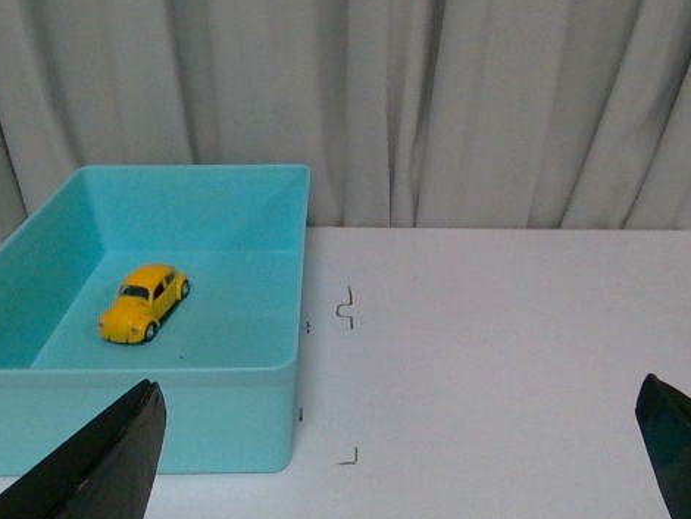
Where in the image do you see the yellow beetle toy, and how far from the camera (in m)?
(144, 305), 0.497 m

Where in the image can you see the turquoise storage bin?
(68, 405)

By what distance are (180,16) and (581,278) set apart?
1.609 ft

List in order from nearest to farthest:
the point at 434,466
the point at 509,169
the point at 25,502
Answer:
the point at 25,502 < the point at 434,466 < the point at 509,169

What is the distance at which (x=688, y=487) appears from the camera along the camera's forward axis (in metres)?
0.088

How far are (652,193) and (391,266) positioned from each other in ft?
0.961

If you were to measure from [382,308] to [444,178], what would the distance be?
0.158 m

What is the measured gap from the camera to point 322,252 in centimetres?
66.0

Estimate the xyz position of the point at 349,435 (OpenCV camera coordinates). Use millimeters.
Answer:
(3, 127, 422)

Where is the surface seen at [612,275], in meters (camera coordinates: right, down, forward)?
(0.293, 0.018, 0.646)

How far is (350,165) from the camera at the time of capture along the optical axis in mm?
609

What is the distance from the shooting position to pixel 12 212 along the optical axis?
606 mm

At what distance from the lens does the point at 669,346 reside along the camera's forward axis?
0.522 meters

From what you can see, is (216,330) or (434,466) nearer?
(434,466)

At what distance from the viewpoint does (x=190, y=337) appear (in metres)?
0.515

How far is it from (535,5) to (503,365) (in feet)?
1.080

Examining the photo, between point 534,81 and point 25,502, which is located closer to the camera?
point 25,502

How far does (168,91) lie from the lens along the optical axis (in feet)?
1.845

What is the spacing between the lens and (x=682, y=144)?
0.610m
